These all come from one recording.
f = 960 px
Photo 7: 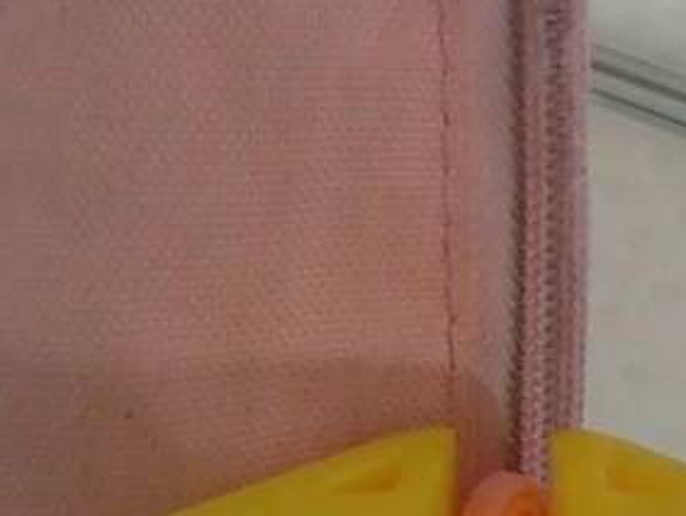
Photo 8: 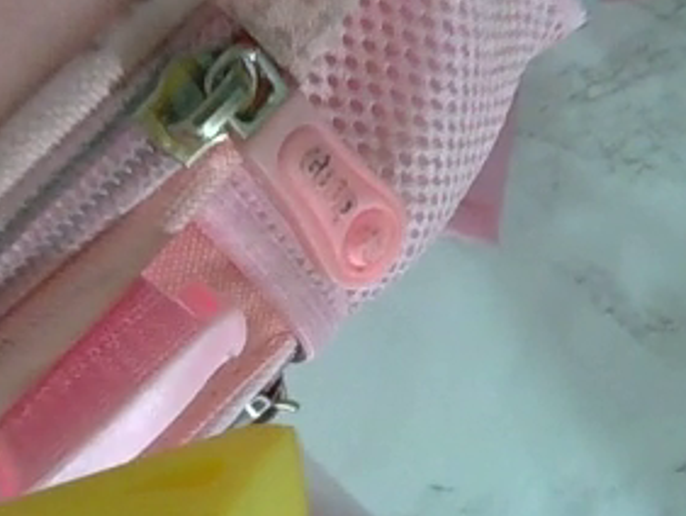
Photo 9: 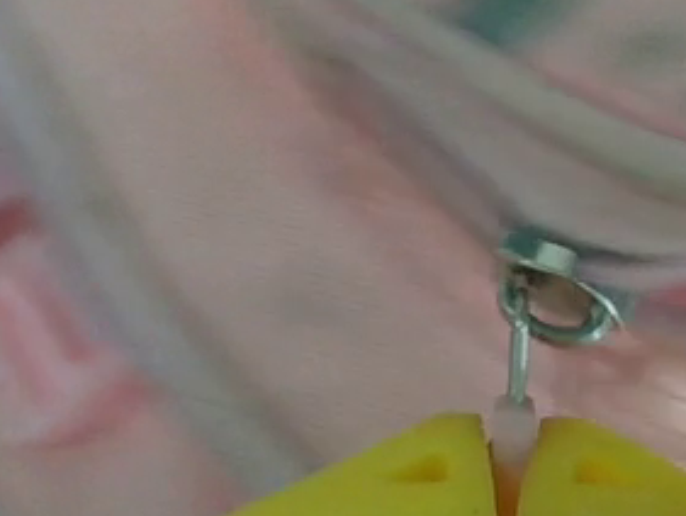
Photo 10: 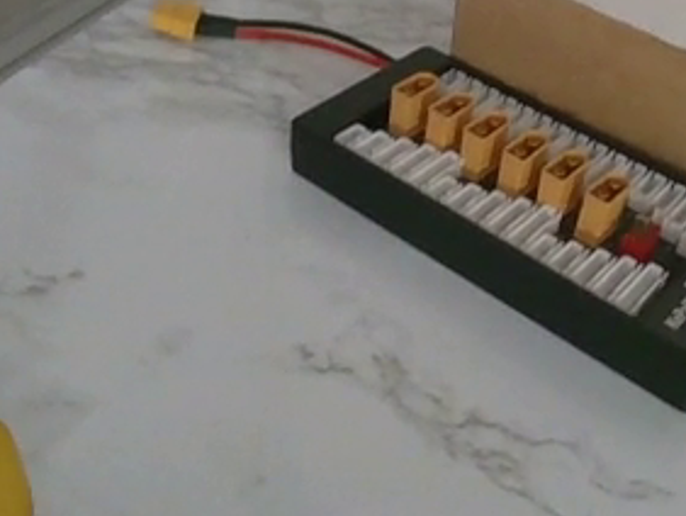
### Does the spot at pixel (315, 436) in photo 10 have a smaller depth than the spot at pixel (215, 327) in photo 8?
No.

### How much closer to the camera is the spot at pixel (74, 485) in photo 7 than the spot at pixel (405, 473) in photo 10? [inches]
5.1 inches.

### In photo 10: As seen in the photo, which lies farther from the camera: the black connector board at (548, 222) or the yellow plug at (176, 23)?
The yellow plug.

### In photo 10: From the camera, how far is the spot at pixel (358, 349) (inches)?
Roughly 9.9 inches.

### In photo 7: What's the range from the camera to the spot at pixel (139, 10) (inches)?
Roughly 3.8 inches.

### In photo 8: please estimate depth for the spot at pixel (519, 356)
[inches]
Roughly 10.8 inches.

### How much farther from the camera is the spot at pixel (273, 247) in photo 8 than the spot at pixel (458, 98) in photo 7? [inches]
1.0 inches.

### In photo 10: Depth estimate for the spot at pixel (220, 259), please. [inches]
Roughly 10.8 inches.

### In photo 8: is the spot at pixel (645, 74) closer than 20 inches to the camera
Yes.

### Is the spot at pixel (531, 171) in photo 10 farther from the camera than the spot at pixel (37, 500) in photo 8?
Yes.

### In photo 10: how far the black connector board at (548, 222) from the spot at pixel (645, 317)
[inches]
Roughly 1.6 inches.

